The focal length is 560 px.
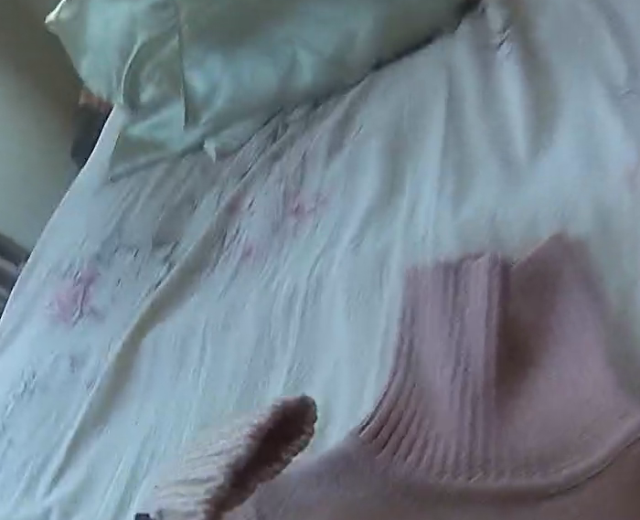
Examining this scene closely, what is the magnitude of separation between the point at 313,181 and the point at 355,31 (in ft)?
0.715

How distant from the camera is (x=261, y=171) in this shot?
68.4cm

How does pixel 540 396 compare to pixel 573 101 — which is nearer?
pixel 540 396

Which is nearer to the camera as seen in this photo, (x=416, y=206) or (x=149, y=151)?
(x=416, y=206)

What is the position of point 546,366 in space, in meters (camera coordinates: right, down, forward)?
(0.146, 0.058, 0.332)

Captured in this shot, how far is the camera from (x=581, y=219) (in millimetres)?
397

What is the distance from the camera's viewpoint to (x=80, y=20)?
88.0cm

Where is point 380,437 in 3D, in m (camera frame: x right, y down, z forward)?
(0.042, 0.111, 0.346)

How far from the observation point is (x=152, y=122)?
0.878 m

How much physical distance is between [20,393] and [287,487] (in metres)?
0.457

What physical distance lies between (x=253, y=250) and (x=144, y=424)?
215 millimetres

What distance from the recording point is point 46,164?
5.427 ft

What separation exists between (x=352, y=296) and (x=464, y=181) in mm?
148

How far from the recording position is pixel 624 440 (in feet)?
0.903

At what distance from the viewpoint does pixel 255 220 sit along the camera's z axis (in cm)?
62.5

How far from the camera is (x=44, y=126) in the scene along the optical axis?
1.695 m

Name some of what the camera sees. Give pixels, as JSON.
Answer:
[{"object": "sleeve cuff", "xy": [233, 473]}]

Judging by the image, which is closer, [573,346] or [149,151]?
[573,346]
